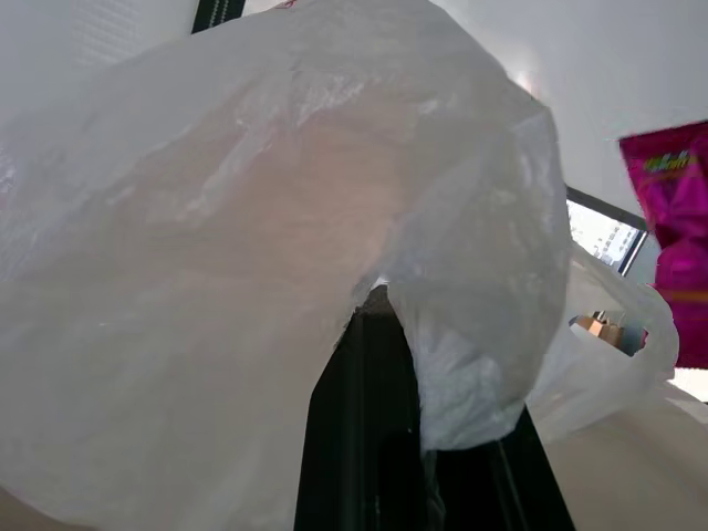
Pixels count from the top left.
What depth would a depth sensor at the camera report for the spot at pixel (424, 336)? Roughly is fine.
7 cm.
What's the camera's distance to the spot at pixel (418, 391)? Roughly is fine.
6 cm.
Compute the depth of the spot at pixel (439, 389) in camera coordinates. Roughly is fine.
6 cm.
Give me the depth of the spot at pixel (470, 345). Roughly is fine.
7 cm.
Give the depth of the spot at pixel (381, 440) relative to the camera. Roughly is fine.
6 cm.
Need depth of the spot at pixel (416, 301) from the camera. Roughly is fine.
7 cm.
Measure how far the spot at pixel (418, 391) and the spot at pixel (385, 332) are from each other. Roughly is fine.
1 cm.
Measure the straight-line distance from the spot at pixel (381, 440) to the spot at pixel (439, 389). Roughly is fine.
1 cm.
